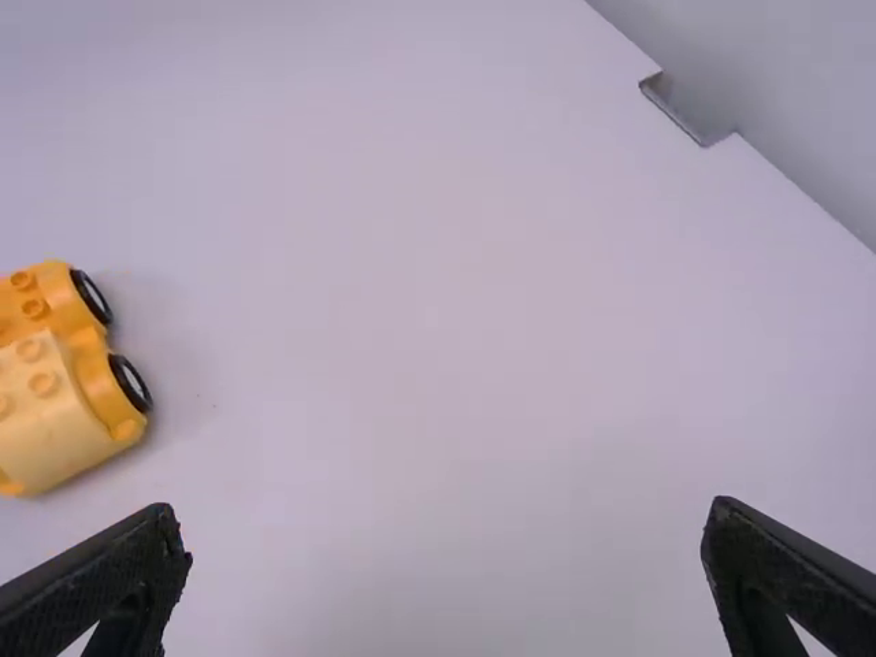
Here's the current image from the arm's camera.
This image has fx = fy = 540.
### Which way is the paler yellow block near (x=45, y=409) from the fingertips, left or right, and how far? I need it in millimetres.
About 143 millimetres to the left, I think.

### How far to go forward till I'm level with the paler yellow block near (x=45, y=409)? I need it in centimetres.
About 9.0 centimetres along the axis.

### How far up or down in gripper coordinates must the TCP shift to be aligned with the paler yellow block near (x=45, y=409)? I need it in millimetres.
Go 35 millimetres down.

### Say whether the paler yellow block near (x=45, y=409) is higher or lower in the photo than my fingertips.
The paler yellow block near (x=45, y=409) is higher in the photo.

